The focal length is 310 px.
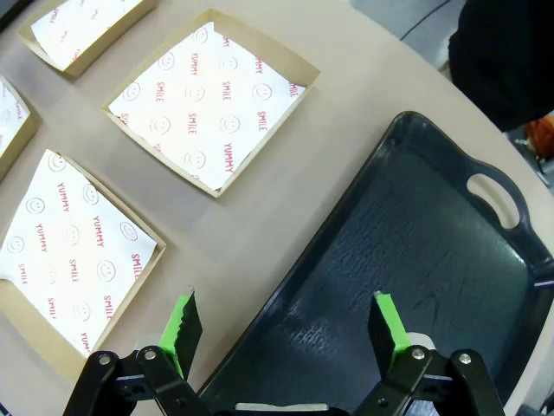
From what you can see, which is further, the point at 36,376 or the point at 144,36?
the point at 144,36

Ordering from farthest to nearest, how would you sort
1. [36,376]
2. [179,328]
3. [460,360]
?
[36,376]
[179,328]
[460,360]

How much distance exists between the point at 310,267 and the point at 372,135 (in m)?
0.137

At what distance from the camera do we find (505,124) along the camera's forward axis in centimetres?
48.3

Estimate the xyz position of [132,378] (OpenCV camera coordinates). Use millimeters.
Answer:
(-46, 51, 82)

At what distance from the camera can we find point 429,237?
26.8cm

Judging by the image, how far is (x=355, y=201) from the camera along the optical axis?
26.0 centimetres

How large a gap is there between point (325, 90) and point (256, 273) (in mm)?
180

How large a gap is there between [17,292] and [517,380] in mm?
509

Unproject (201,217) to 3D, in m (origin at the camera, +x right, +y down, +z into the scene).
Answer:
(-0.064, 0.002, 0.245)

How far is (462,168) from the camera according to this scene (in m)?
0.272

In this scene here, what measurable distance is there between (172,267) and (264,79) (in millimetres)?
183

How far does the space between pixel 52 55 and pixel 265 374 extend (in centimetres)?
38.2

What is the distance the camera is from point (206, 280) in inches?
9.36

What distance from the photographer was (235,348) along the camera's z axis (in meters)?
0.212

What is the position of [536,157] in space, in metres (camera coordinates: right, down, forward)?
(0.952, -0.216, 0.883)

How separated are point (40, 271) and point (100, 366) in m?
0.207

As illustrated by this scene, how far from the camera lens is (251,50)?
272 millimetres

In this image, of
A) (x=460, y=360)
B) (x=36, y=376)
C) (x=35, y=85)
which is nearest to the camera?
(x=460, y=360)

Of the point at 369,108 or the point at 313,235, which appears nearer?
the point at 313,235

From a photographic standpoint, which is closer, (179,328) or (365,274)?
(179,328)

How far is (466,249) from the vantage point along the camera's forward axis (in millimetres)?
273

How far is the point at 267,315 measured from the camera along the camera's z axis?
223 mm
